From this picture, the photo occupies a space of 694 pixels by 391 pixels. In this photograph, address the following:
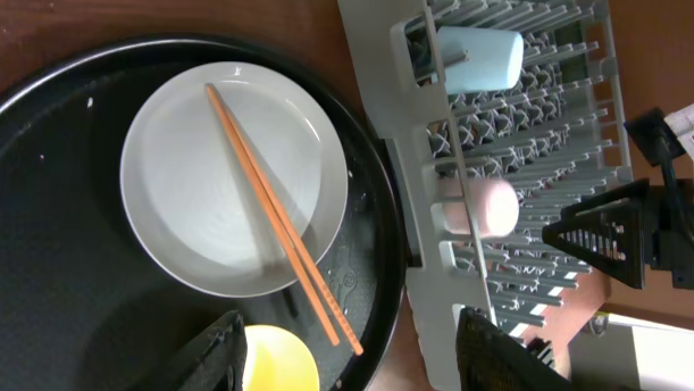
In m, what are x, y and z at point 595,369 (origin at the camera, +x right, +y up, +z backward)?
(1.644, -1.152, -2.367)

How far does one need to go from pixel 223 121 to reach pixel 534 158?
0.502 meters

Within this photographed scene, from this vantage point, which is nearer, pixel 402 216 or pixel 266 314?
pixel 266 314

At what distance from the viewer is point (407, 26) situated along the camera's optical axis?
356 mm

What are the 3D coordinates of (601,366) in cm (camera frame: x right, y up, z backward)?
(165.6, -111.2, -232.9)

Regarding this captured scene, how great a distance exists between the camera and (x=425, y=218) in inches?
14.82

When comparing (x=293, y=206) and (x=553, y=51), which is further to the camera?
(x=553, y=51)

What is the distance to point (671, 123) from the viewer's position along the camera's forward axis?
27.0 cm

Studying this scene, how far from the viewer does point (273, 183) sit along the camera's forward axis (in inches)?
12.97

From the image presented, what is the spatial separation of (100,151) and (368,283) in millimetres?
266

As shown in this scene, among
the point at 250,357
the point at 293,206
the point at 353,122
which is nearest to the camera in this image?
the point at 250,357

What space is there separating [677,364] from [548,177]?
2376 mm

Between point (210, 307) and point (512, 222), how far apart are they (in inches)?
11.62

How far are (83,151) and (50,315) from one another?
0.352ft

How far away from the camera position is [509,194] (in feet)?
1.220

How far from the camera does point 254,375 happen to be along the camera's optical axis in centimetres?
30.9

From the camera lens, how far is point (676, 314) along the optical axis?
0.730 metres

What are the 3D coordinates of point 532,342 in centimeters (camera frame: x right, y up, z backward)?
(30.7, -24.3, -59.8)

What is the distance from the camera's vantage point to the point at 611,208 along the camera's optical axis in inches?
11.20

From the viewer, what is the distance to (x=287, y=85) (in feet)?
1.064

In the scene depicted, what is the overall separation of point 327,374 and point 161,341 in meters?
0.159

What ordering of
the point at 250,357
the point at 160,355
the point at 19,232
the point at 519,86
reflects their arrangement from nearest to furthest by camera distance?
the point at 19,232 → the point at 160,355 → the point at 250,357 → the point at 519,86

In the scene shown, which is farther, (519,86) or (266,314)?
(519,86)
